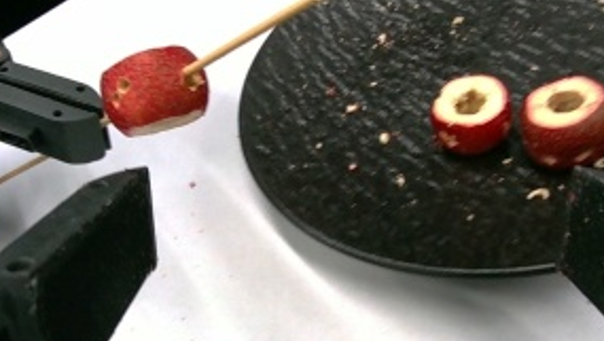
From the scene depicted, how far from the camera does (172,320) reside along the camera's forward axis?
0.188 meters

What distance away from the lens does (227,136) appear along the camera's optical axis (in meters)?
0.247

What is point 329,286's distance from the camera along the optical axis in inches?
6.78

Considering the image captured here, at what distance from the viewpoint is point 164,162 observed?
25.3 centimetres

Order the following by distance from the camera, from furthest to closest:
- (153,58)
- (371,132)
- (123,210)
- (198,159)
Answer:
(198,159) > (371,132) > (153,58) > (123,210)

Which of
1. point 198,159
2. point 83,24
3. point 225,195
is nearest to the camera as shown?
point 225,195

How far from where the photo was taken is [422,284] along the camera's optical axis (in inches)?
6.30

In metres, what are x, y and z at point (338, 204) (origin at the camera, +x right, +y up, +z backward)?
(0.013, -0.012, -0.171)

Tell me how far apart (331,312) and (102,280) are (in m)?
0.107

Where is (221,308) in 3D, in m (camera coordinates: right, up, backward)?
(-0.031, -0.054, -0.184)

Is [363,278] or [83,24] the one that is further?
[83,24]

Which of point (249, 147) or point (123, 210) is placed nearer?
point (123, 210)

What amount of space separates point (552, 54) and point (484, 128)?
0.061 metres

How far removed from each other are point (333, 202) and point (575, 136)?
8.3 cm

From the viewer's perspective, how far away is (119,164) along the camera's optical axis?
0.266 meters

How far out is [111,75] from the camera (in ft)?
0.428

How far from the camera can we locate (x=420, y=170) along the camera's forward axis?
17.5 centimetres

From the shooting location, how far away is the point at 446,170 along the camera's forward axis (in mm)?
170

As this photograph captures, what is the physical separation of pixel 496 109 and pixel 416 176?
0.038 metres

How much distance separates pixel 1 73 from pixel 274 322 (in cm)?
12.9

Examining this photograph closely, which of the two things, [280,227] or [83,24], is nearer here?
[280,227]

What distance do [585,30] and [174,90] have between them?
169 millimetres

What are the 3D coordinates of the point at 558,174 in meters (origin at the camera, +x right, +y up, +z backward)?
(0.086, -0.001, -0.151)
